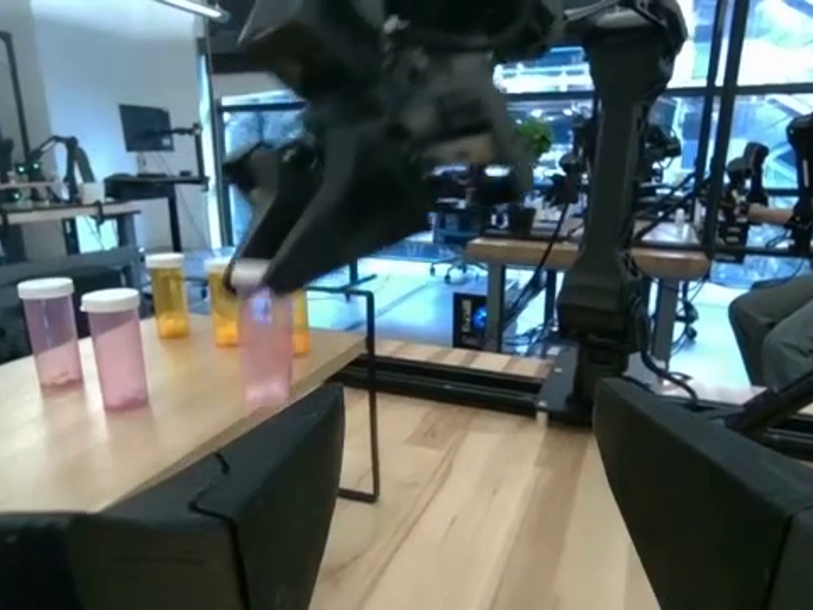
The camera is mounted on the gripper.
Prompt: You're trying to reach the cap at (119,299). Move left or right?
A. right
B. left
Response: B

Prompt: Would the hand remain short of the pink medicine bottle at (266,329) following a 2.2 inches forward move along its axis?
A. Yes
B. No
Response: A

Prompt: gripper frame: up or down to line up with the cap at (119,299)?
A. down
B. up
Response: A

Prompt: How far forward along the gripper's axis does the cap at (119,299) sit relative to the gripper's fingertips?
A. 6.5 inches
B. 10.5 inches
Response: A

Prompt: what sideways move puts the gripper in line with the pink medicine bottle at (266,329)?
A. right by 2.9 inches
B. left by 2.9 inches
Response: B

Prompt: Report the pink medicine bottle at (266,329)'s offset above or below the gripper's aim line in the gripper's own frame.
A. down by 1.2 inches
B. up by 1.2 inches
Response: A

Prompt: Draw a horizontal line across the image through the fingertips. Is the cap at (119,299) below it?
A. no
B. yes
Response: A

